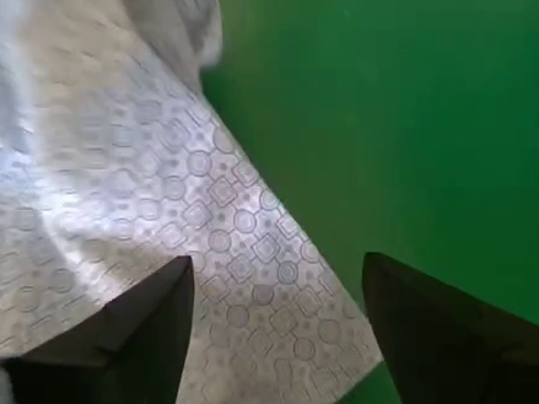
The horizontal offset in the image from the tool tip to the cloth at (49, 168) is 8.3 cm to the left.
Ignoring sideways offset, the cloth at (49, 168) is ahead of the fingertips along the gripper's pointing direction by 5.1 cm.
